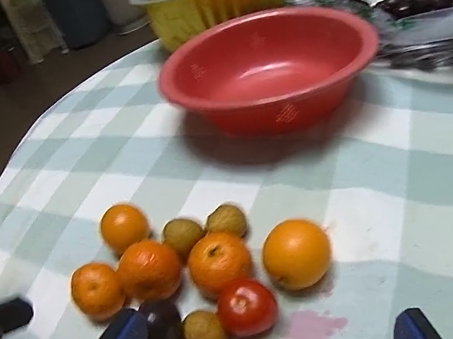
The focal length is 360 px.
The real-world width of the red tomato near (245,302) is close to 30 mm.
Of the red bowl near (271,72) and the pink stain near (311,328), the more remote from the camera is the red bowl.
